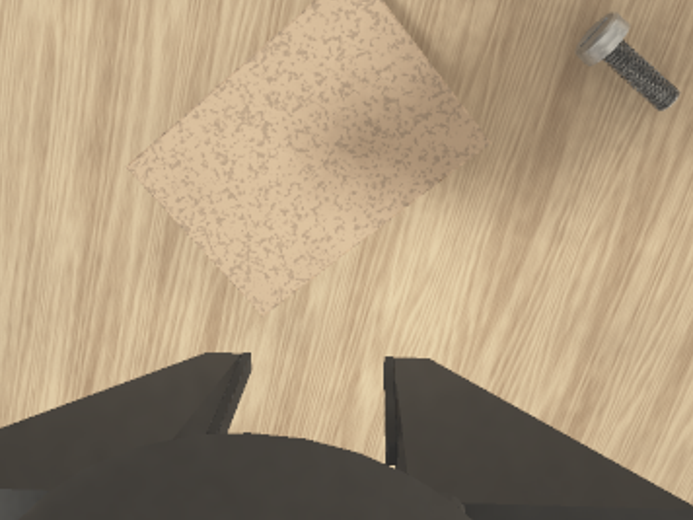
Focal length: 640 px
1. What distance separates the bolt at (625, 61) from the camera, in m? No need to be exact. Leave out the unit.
0.22
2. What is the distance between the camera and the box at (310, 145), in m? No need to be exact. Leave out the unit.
0.23
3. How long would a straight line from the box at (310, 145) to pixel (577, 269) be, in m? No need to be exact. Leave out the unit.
0.12
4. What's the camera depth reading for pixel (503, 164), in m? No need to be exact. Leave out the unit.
0.25
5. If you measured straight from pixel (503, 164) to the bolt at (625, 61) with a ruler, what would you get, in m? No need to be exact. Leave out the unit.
0.06
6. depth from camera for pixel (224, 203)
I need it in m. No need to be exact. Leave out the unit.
0.24
